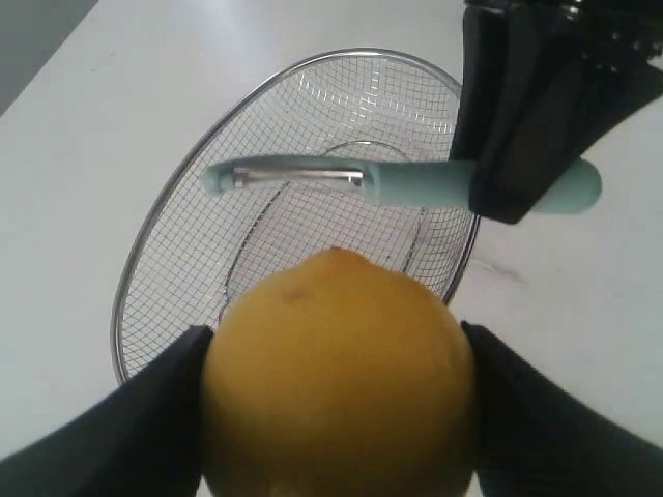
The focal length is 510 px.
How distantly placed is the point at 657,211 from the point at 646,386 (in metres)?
0.121

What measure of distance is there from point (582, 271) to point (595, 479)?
318mm

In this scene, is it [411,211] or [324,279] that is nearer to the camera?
[324,279]

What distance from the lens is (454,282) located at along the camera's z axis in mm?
298

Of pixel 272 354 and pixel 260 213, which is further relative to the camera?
pixel 260 213

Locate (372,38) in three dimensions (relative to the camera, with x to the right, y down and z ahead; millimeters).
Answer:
(40, -179, 490)

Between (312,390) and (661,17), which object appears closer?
(312,390)

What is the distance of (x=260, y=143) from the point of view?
16.38 inches

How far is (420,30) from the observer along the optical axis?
1.576 ft

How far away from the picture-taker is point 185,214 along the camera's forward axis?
386 mm

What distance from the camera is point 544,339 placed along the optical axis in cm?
33.4

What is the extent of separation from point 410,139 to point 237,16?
266 millimetres

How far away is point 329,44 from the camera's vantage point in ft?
1.634

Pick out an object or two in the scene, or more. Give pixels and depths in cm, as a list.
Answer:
- lemon (337, 377): 8.4 cm
- basket (155, 223): 36.6 cm

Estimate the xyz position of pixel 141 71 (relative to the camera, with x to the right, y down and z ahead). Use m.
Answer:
(-0.199, -0.162, 0.541)

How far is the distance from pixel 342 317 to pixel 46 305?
0.416m

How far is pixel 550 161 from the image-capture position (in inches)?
5.34

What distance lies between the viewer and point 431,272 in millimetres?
367
